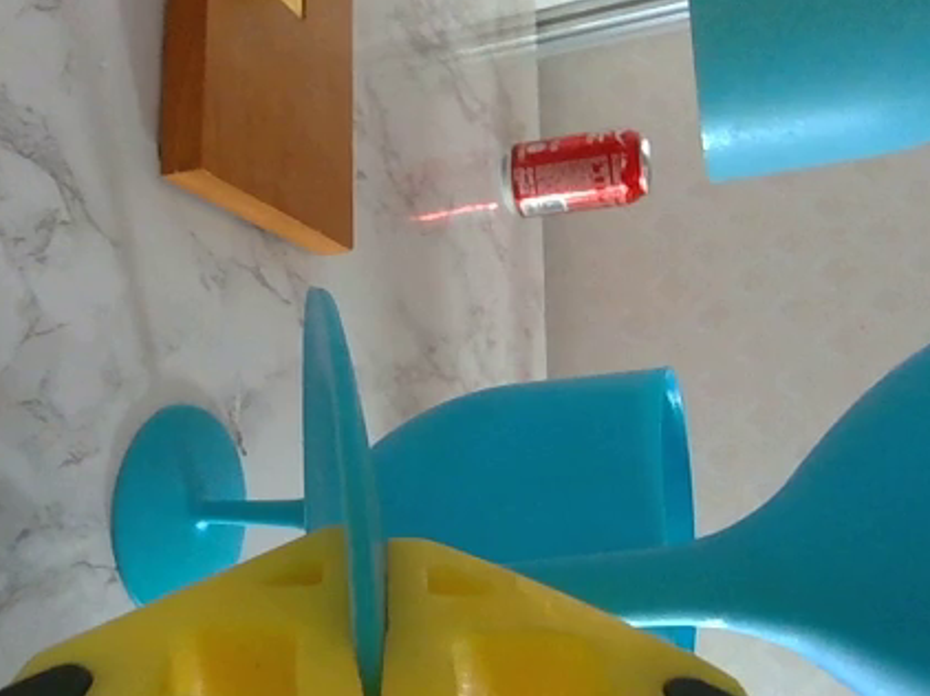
Question: How wide does the hand have to open to take the red can seen at x=582, y=172, in inches? Number only.
Answer: 2.4

Question: What would a ruler say the red can seen at x=582, y=172 is, lengthwise, in inches? Number only.
Answer: 4.7

